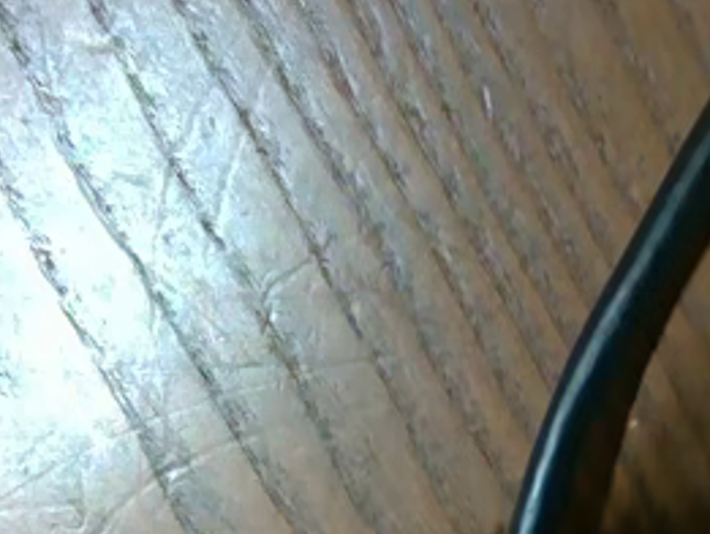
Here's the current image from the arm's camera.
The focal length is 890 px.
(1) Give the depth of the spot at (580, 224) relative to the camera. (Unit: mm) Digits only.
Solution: 84
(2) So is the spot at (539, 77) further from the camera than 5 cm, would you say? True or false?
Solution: True
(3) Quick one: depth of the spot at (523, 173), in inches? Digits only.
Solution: 3.3
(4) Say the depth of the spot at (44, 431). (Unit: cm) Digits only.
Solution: 10.2
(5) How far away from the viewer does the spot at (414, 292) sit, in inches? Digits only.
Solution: 3.5
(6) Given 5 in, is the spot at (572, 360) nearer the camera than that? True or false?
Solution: True
